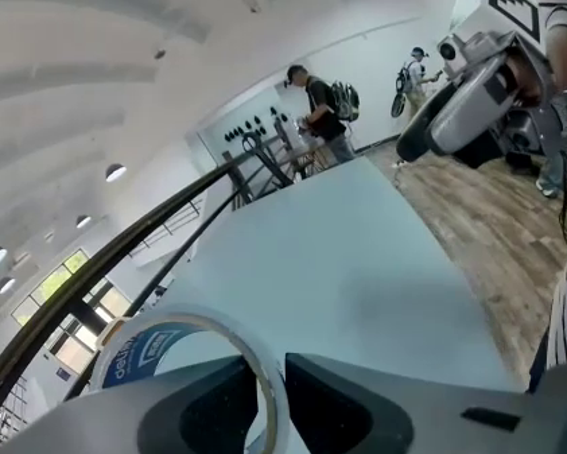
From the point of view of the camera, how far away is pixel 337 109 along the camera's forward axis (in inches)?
83.05

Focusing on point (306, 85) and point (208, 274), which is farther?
point (306, 85)

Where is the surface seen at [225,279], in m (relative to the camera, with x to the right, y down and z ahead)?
(-0.164, 0.147, 0.548)

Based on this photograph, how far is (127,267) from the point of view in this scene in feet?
22.290

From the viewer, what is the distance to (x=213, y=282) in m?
0.564

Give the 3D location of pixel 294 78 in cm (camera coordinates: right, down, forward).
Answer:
(13.2, -162.1, 201.9)

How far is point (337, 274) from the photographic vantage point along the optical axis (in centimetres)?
36.6

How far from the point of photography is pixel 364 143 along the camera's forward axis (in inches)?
172.79

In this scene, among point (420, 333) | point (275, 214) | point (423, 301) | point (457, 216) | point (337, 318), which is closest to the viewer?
point (420, 333)

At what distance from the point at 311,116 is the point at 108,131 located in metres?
5.271

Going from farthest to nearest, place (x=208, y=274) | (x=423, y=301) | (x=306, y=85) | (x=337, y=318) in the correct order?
(x=306, y=85) → (x=208, y=274) → (x=337, y=318) → (x=423, y=301)

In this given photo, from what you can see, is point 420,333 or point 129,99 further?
point 129,99

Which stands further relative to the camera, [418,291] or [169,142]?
[169,142]

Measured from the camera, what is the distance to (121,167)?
12.290 feet

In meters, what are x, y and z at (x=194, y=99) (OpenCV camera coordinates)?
(-1.971, -2.996, 4.132)

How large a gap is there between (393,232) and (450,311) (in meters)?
0.206

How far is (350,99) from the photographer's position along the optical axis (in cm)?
203.2

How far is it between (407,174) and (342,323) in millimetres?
2721

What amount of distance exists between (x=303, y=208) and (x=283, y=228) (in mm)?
121

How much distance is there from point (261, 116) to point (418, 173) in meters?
4.906

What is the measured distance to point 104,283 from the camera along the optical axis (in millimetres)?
6146

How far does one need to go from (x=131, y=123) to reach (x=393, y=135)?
6290mm

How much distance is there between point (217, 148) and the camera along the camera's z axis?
20.710 ft
